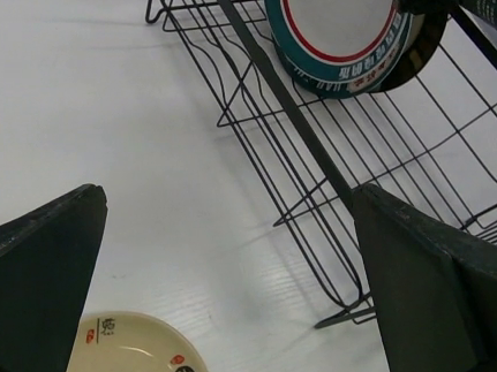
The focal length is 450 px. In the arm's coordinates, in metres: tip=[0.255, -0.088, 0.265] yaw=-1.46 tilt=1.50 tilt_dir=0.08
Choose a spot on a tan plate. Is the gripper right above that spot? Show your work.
Tan plate: pixel (132, 361)
Where the gripper would land: (121, 335)
Offset right in the image ~ 0.011 m
Offset up in the image ~ -0.017 m
Image right, in the arm's axes = (cos(yaw), sin(yaw)) = (cos(-1.46), sin(-1.46)) = (0.111, -0.994)
Image up, in the arm's axes = (-sin(yaw), cos(yaw)) = (0.994, 0.111)
Move = offset right * image right + offset up * image up = 0.011 * (0.111, -0.994) + (-0.017) * (0.994, 0.111) = (-0.016, -0.013) m
Goal = tip + move = (0.255, -0.088) + (-0.016, -0.013) = (0.239, -0.101) m
Distance to move = sqrt((-0.016)**2 + (-0.013)**2) = 0.021 m
Lined up (within 0.02 m)? 0.021 >= 0.02, so no
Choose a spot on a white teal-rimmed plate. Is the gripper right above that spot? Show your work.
White teal-rimmed plate: pixel (339, 29)
Where the gripper would land: (121, 335)
Offset right in the image ~ 0.183 m
Offset up in the image ~ 0.318 m
Image right, in the arm's axes = (cos(yaw), sin(yaw)) = (cos(-1.46), sin(-1.46)) = (0.111, -0.994)
Image up, in the arm's axes = (-sin(yaw), cos(yaw)) = (0.994, 0.111)
Move = offset right * image right + offset up * image up = 0.183 * (0.111, -0.994) + 0.318 * (0.994, 0.111) = (0.336, -0.147) m
Goal = tip + move = (0.255, -0.088) + (0.336, -0.147) = (0.591, -0.235) m
Distance to move = sqrt(0.336**2 + (-0.147)**2) = 0.367 m
Lined up (within 0.02 m)? 0.367 >= 0.02, so no
